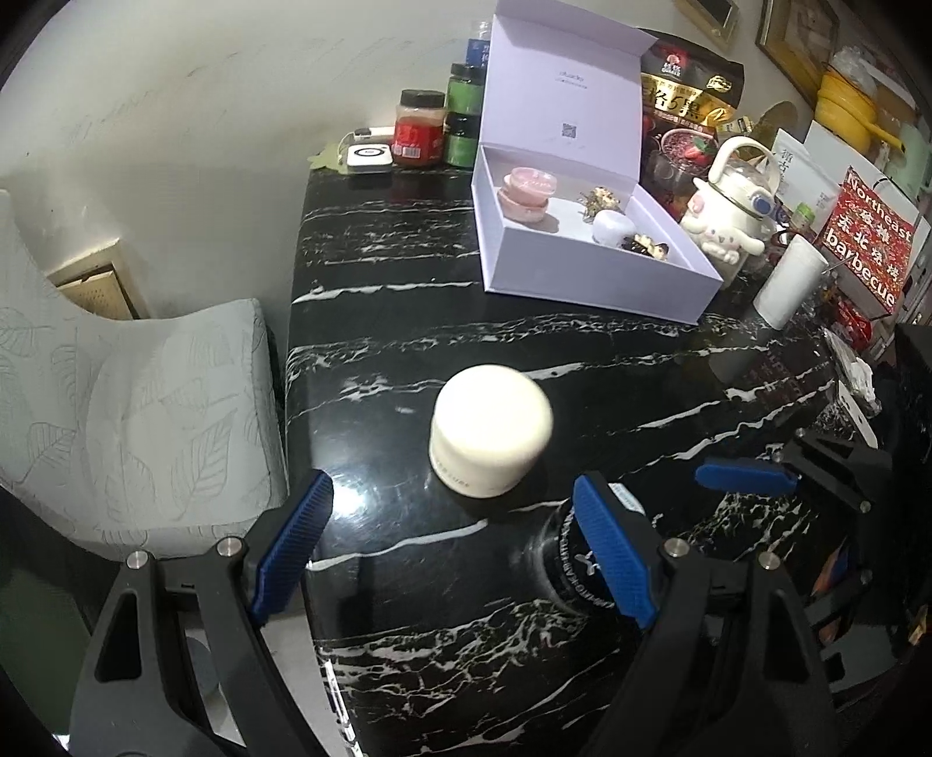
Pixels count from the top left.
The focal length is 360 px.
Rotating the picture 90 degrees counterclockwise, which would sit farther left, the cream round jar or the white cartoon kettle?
The white cartoon kettle.
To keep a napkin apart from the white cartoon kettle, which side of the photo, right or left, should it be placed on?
Left.
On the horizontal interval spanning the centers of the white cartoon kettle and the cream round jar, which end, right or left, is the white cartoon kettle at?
Right.
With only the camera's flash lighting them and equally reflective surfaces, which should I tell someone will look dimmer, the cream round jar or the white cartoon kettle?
The white cartoon kettle.
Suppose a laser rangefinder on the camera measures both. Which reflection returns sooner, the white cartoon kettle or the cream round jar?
The cream round jar.
